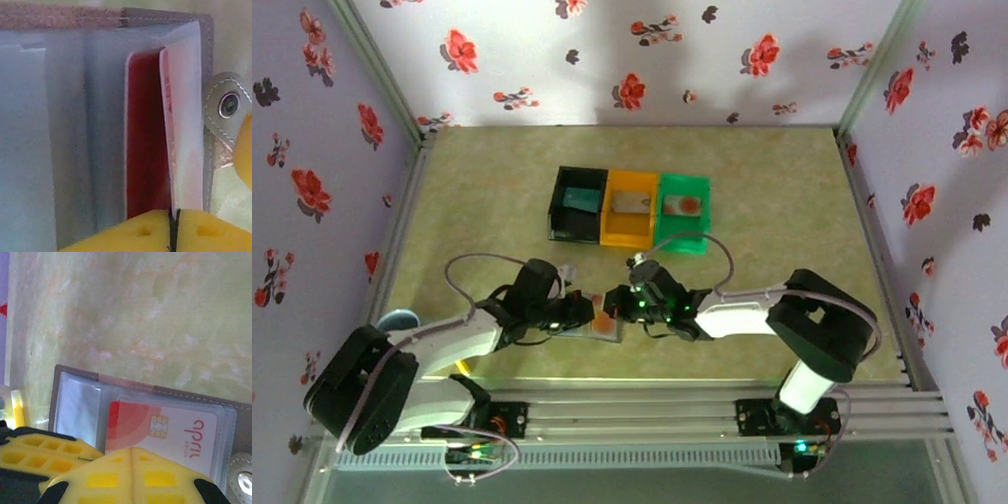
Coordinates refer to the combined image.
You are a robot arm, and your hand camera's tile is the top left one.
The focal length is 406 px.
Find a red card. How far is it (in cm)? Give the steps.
Position in the image: (144, 133)
Opposite edges: (125, 134), (165, 132)
Span in the image = √((165 − 125)² + (134 − 132)²) = 40 px
True span ≈ 1.1 cm
Distance from the camera = focal length × true span / span in the image = 406 × 1.1 / 40 = 11.2 cm
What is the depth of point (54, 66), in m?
0.109
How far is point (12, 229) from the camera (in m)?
0.103
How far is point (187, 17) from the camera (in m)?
0.145
